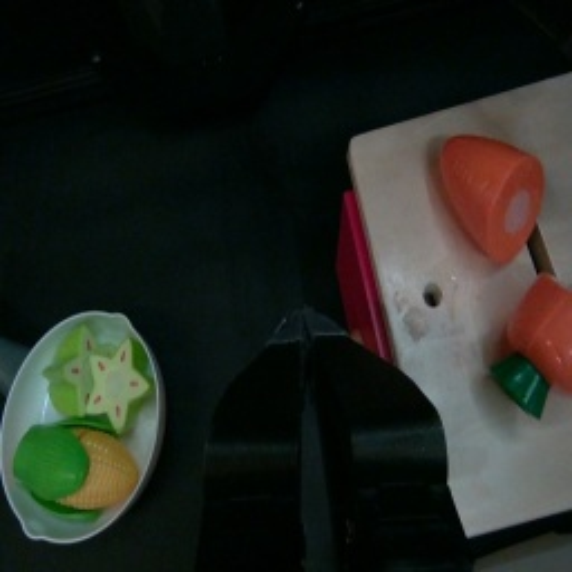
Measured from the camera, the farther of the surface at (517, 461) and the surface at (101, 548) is the surface at (101, 548).
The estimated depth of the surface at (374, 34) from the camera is 33.8 cm.
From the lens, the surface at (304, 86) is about 33.4 cm away.
